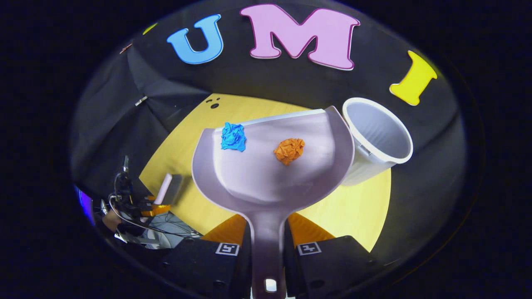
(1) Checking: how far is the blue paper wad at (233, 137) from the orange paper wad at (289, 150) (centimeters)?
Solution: 8.3cm
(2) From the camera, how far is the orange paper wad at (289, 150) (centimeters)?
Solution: 16.8cm
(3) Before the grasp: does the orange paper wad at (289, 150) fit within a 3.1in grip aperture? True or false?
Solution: True
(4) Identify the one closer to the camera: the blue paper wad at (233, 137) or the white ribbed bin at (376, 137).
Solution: The blue paper wad
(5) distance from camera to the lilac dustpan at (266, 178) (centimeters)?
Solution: 16.4cm
